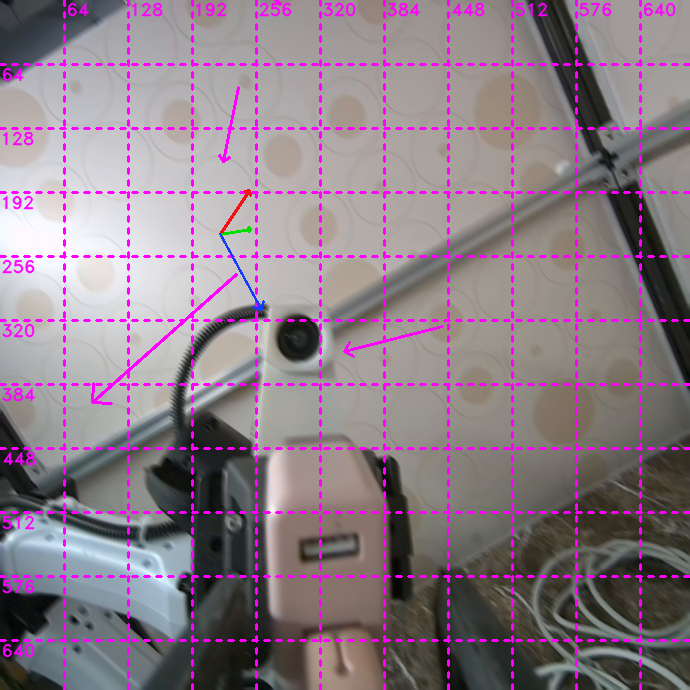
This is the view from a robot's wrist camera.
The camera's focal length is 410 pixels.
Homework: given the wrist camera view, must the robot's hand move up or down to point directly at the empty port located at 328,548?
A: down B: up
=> B
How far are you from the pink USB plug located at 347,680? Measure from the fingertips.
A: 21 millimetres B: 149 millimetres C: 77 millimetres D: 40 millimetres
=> A
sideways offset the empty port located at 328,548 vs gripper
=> left 2 millimetres
